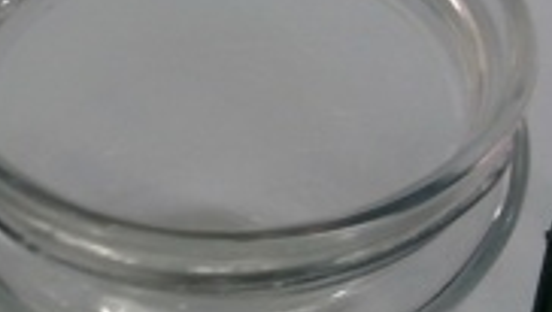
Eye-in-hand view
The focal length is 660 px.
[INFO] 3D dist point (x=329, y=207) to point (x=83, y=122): 82 mm
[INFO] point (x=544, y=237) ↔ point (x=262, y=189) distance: 77 mm
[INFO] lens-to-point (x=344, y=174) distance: 204 mm
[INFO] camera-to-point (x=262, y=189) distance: 197 mm
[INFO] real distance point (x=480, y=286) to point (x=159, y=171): 94 mm
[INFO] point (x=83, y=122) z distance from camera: 210 mm
